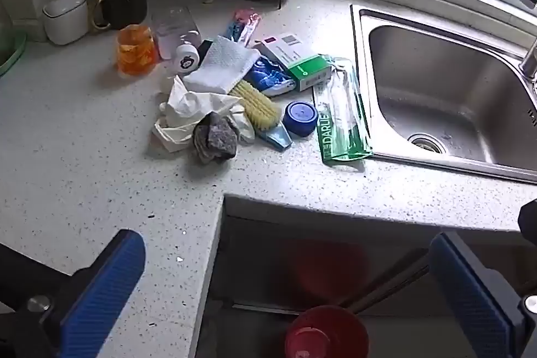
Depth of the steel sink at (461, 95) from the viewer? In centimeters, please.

75.3 cm

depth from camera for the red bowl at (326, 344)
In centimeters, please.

84.5 cm

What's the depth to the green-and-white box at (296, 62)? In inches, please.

18.6 in

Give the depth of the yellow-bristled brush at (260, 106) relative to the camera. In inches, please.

16.0 in

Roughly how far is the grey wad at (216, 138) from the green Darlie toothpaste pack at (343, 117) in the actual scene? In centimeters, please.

17.9 cm

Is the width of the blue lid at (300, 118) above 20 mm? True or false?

true

